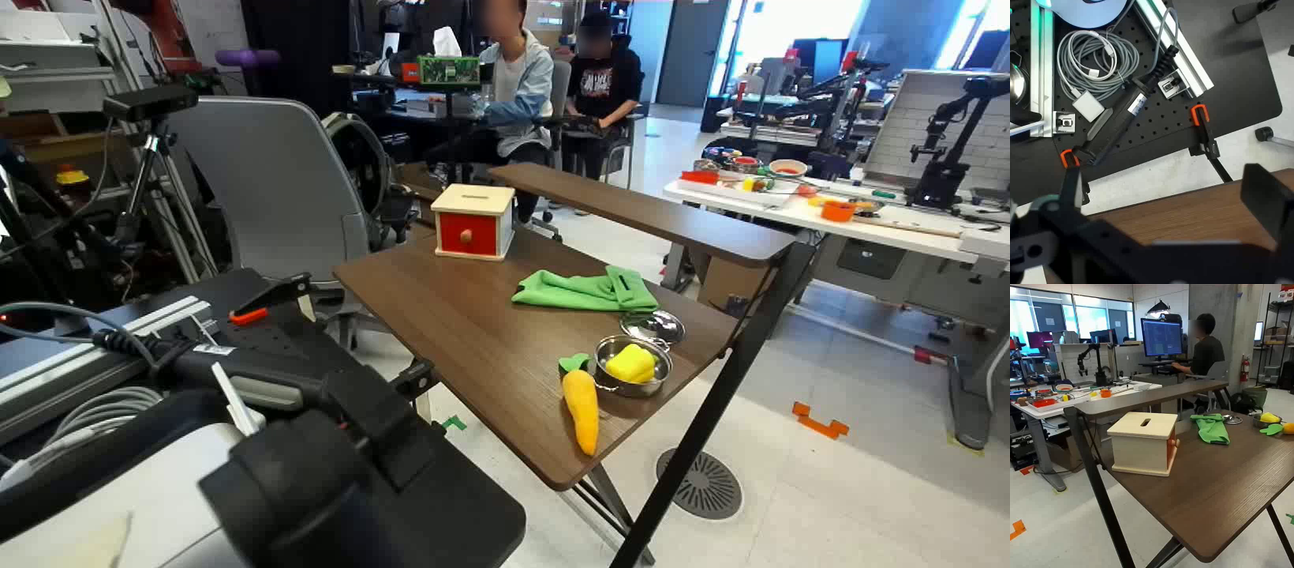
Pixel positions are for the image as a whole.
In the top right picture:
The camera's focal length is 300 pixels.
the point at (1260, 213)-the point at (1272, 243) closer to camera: point at (1260, 213)
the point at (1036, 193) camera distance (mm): 584
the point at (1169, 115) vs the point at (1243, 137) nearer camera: point at (1169, 115)
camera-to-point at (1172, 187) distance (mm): 1503
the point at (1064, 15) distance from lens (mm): 514
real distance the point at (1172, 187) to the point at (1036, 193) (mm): 984
